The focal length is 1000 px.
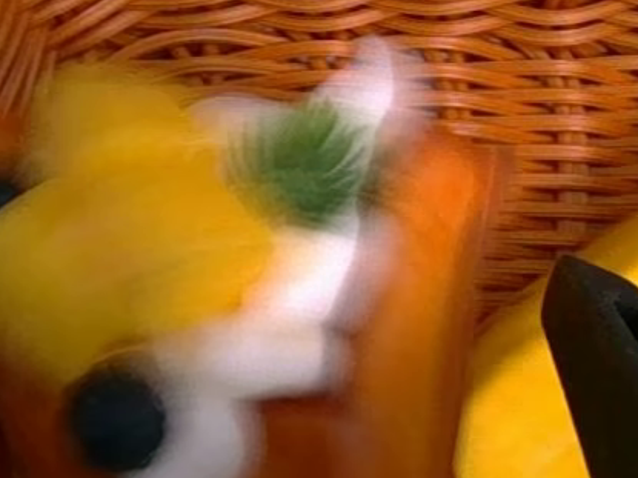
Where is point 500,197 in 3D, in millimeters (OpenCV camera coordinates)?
(33, -7, 202)

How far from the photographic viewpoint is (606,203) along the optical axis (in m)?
0.21

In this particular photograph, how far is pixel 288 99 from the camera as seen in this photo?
0.20m

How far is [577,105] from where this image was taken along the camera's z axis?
208mm

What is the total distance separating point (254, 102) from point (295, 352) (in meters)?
0.07

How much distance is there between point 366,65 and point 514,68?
2.9cm

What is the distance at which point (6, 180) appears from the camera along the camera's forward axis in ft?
0.50

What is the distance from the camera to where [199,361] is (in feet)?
0.44

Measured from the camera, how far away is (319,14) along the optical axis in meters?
0.19

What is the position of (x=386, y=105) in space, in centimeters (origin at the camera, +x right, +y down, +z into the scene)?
(1.2, -2.5, 20.0)

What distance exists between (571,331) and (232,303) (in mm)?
44

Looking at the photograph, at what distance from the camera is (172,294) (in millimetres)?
135

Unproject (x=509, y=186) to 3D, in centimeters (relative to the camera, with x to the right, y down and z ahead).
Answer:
(3.5, -0.9, 20.4)

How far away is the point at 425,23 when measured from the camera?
0.653ft

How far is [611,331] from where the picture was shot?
0.350 feet
